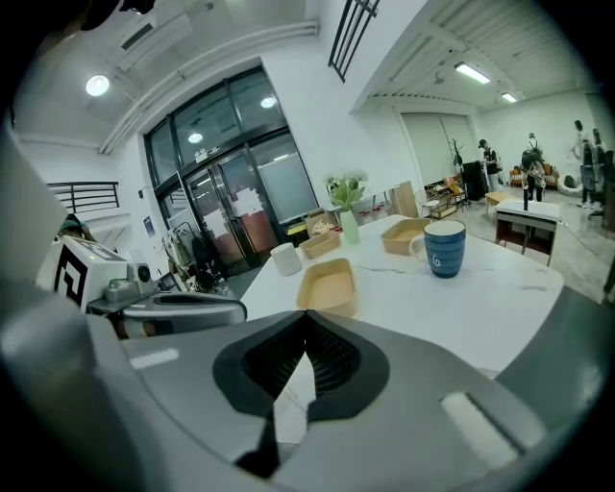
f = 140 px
How far into the scene is point <321, 297>, counting from the camera, in feet? Use a full sentence.
The distance from the camera to point <321, 297> comes out to 1.0 ft.
please estimate depth for point <358, 301>
Report lengths in feet. Use a full sentence.
The distance from the camera to point <358, 301> comes out to 0.9 ft.
Is point <218, 262> farther from the camera than point <352, 210>? True or false?
True.
the depth at point <407, 188>, in feet? Use a full sentence.
Along the camera's viewing axis, point <407, 188> is 8.6 ft out.
I want to know how far point <344, 113> is from the camera. Report lengths in feet. Use a full sentence.
Point <344, 113> lies at roughly 7.4 ft from the camera.
Determine the distance from point <192, 166> to point <344, 113>. Report lengths in feet. Use a full sentence.
Point <192, 166> and point <344, 113> are 10.9 ft apart.
What's the depth of point <192, 166> in this frame, in feet? Use a full sentence.
The camera is separated from point <192, 166> by 8.1 ft.
